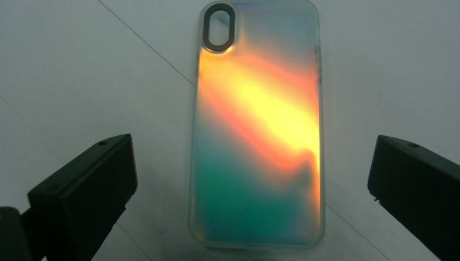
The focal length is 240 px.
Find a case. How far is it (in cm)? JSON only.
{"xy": [257, 191], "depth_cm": 13.9}
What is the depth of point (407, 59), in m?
0.148
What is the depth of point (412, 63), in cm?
14.7
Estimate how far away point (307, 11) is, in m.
0.156
